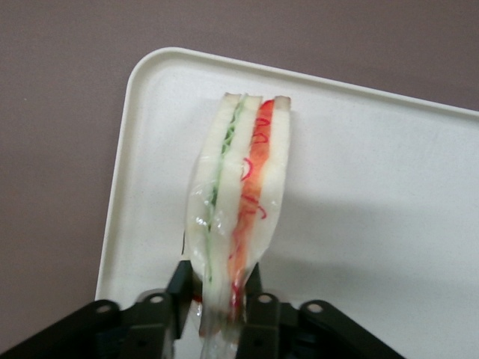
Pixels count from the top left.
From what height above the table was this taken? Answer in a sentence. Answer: The camera is at 22.4 cm.
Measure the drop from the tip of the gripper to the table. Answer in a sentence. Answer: I'd estimate 6.8 cm.
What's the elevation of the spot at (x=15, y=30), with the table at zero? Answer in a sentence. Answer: Its height is 0.0 cm.
